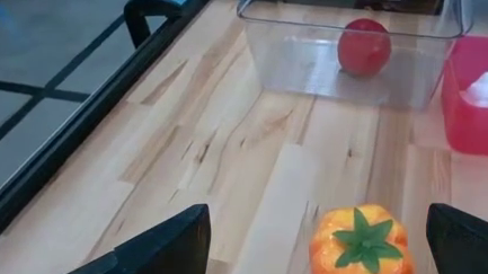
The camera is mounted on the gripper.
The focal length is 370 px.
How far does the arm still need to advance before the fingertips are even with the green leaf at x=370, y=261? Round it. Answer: 0.11 meters from the fingertips.
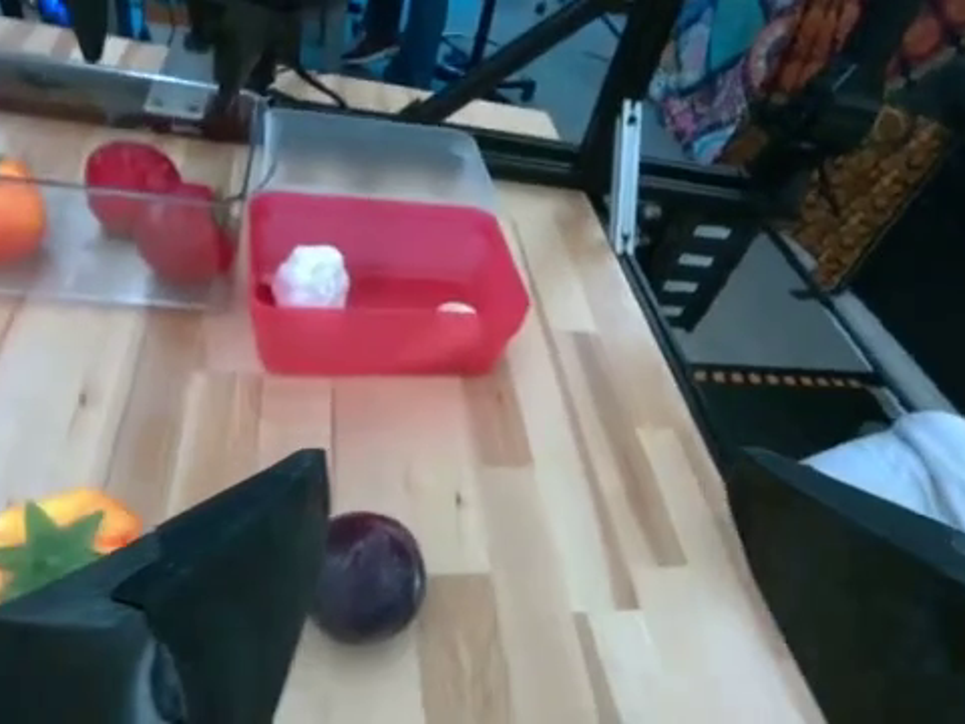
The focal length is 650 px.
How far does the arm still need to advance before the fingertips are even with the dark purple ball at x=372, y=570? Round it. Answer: 0.16 meters from the fingertips.
